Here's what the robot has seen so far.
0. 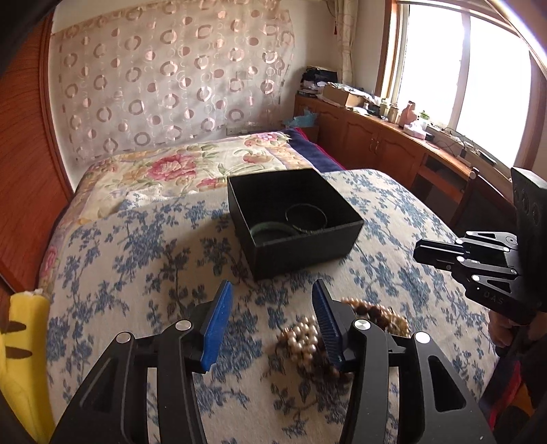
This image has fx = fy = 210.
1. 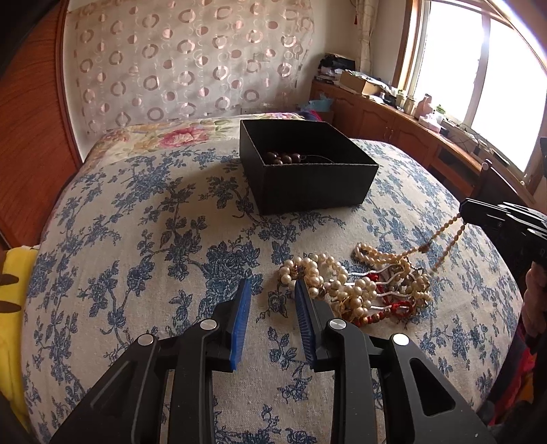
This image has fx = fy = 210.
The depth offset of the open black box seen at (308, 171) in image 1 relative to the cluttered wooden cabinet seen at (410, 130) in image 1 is -88 cm.
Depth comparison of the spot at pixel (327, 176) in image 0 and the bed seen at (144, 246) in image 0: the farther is the spot at pixel (327, 176) in image 0.
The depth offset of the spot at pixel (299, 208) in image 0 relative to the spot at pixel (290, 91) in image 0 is -156 cm.
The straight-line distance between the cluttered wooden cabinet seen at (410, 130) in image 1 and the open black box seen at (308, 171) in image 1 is 140 cm.
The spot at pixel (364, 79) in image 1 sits 125 cm from the camera.
